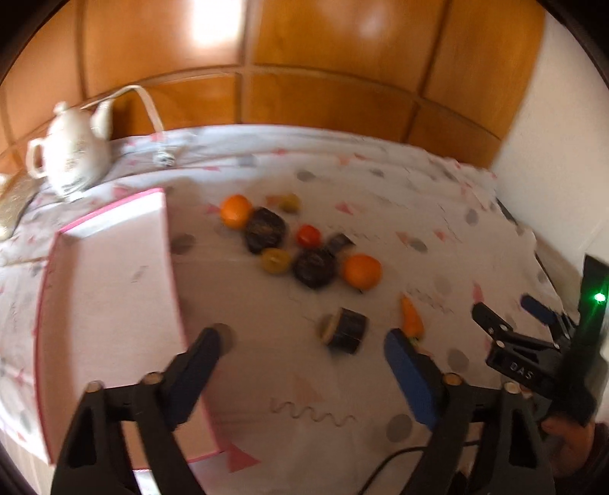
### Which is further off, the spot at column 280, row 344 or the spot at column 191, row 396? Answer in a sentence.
The farther one is the spot at column 280, row 344.

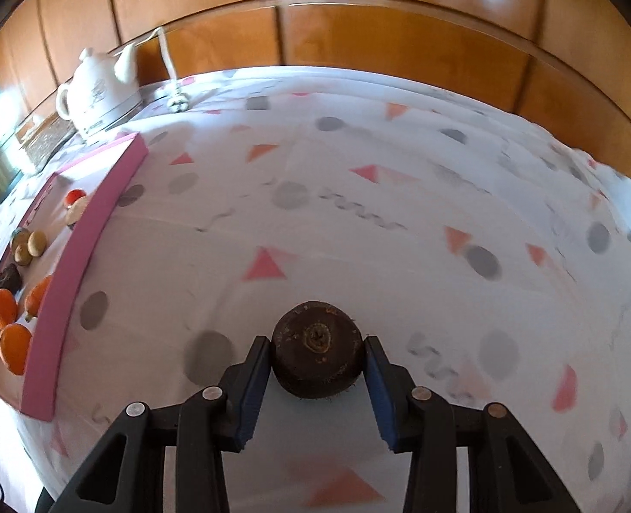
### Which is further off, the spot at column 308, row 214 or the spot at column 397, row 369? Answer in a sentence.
The farther one is the spot at column 308, row 214.

